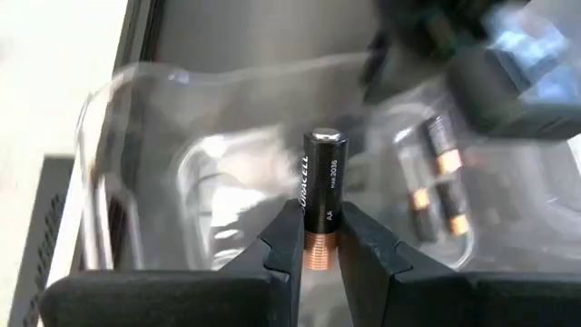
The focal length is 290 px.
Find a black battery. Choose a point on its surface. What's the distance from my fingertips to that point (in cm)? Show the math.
Where the fingertips would meet: at (320, 217), depth ≈ 11.0 cm
Black battery: at (320, 185), depth ≈ 9.1 cm
Forward = object depth - fingertip depth = 9.1 - 11.0 = -1.9 cm
Right of the fingertips ≈ -0.2 cm
Down from the fingertips ≈ -1.3 cm
Straight-line distance = sqrt(forward^2 + right^2 + down^2) = sqrt((-1.9)^2 + (-0.2)^2 + (-1.3)^2) = 2.3 cm
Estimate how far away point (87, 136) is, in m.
0.23
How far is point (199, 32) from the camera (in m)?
0.27
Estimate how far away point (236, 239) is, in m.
0.23
